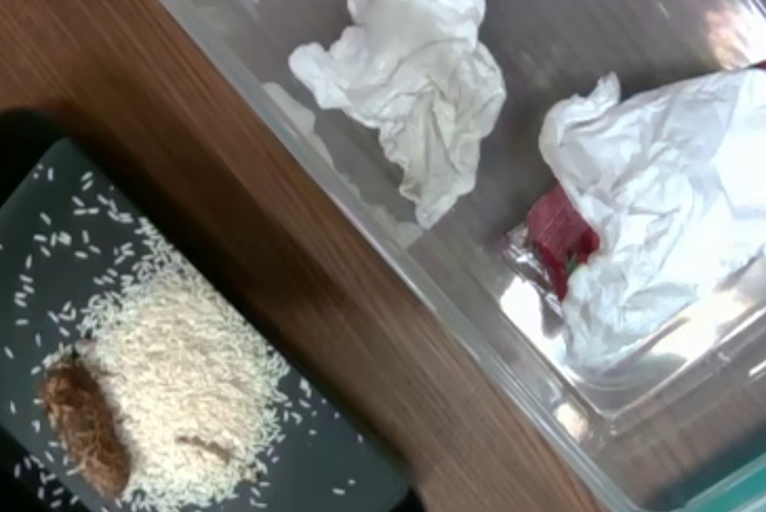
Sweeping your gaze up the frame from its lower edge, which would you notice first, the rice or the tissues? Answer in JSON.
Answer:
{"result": "the rice"}
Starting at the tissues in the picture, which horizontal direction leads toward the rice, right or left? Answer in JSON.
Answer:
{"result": "left"}
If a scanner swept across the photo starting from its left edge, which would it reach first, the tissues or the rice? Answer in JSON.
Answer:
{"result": "the rice"}
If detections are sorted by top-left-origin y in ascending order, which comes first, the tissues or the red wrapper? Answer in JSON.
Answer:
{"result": "the tissues"}
